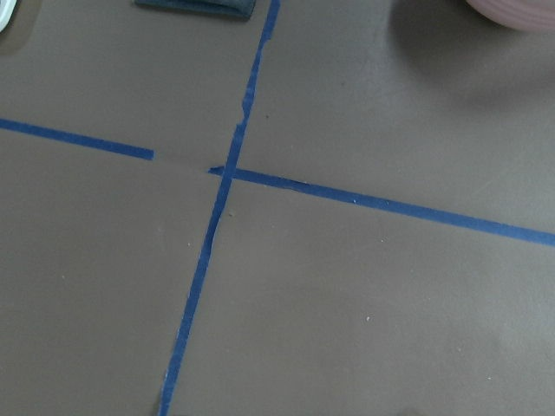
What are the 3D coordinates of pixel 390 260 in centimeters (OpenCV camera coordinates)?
(9.3, 4.4, 33.2)

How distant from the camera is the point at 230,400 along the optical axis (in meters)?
0.324

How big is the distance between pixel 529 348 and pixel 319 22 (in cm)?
33.0

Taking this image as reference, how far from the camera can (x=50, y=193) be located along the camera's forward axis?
36.9cm

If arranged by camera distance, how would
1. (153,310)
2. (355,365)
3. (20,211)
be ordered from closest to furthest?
1. (355,365)
2. (153,310)
3. (20,211)

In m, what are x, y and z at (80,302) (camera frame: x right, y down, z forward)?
(-0.173, 0.084, 0.349)

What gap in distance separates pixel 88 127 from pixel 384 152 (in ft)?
0.897

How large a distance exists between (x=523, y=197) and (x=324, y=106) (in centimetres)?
18.3

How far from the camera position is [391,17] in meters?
0.367

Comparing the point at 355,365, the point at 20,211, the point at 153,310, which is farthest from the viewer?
the point at 20,211

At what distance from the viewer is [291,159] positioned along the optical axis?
354 mm

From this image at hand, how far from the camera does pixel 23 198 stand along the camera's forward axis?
371 millimetres

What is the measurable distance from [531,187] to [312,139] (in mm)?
186

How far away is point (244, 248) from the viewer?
34.4 cm

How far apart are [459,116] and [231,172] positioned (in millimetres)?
204

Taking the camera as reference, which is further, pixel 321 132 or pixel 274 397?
pixel 321 132

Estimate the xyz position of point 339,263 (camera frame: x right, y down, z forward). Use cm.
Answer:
(5.1, 4.8, 33.5)

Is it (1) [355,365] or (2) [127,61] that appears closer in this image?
(1) [355,365]

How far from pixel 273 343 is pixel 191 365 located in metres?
0.071

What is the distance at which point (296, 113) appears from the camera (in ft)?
1.183

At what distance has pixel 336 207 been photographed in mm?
343

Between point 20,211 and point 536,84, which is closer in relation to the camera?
point 536,84

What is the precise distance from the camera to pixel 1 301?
1.167 ft
